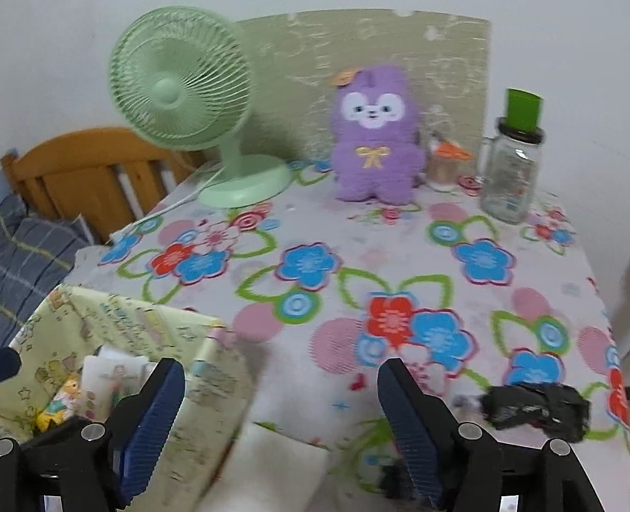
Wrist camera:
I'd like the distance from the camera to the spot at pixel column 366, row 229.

About 17.5 inches

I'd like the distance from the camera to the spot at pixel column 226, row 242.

About 17.7 inches

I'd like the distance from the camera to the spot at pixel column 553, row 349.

About 10.7 inches

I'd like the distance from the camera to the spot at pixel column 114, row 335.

About 10.5 inches

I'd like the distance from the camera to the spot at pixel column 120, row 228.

About 34.8 inches

